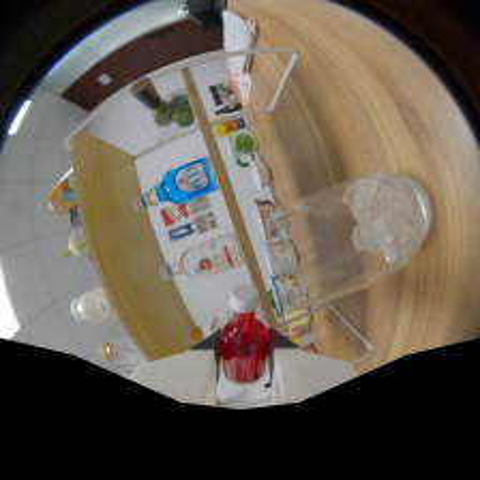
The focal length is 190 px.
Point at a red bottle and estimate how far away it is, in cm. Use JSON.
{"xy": [243, 348], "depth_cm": 9.2}
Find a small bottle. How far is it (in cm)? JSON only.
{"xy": [221, 253], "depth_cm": 18.7}
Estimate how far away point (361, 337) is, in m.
0.256
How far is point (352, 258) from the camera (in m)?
0.081
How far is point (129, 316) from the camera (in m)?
0.190
